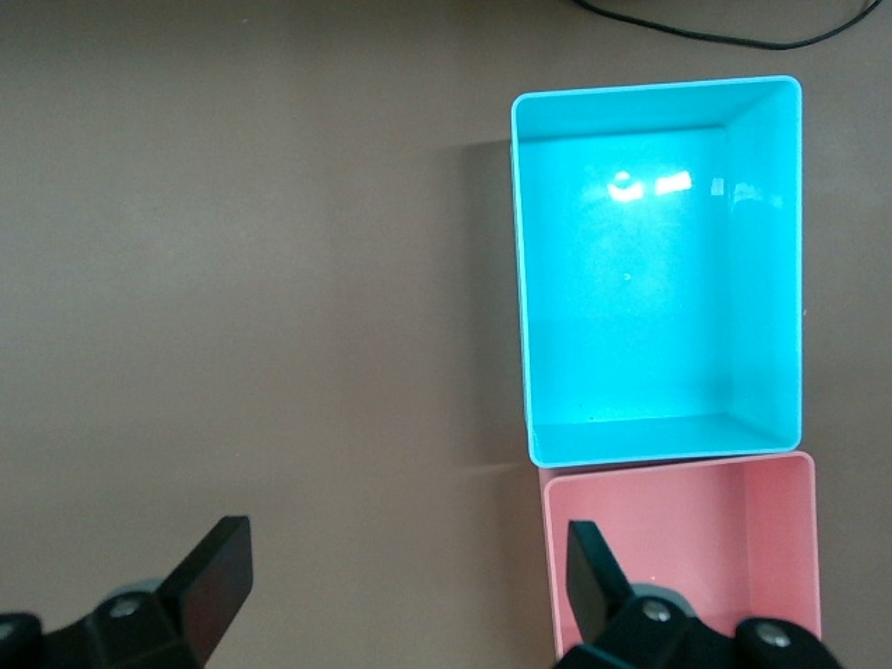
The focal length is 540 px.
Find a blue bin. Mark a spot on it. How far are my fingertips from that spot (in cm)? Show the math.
Where the fingertips would meet: at (413, 533), depth ≈ 16.4 cm
Blue bin: at (658, 194), depth ≈ 54.8 cm
Forward = object depth - fingertip depth = 54.8 - 16.4 = 38.4 cm
Right of the fingertips ≈ 22.4 cm
Down from the fingertips ≈ -20.5 cm
Straight-line distance = √(forward² + right² + down²) = √(38.4² + 22.4² + (-20.5)²) = 49.0 cm
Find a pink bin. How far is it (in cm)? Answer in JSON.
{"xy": [714, 530], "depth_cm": 57.2}
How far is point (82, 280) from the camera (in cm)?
56.3
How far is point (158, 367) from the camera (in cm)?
57.0
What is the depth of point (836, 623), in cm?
58.3
